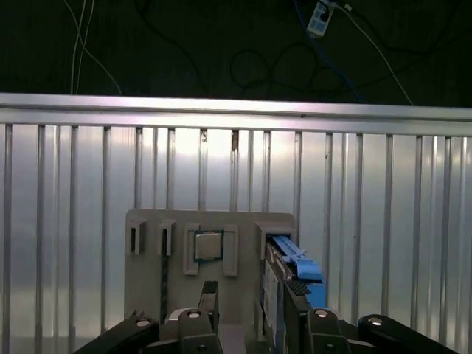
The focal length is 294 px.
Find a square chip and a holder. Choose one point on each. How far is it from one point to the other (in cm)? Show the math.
Square chip: pixel (208, 246), depth ~ 35.1 cm
Holder: pixel (146, 292), depth ~ 35.8 cm
Difference across the image ~ 9.6 cm
Depth difference = 35.8 - 35.1 = 0.7 cm
Total distance = sqrt(difference across the image**2 + depth difference**2) = sqrt(9.6**2 + 0.7**2) = 9.6 cm
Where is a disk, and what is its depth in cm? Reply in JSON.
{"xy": [294, 268], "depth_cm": 22.6}
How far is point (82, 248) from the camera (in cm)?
36.3
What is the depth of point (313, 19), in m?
1.200
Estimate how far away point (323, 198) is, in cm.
37.4
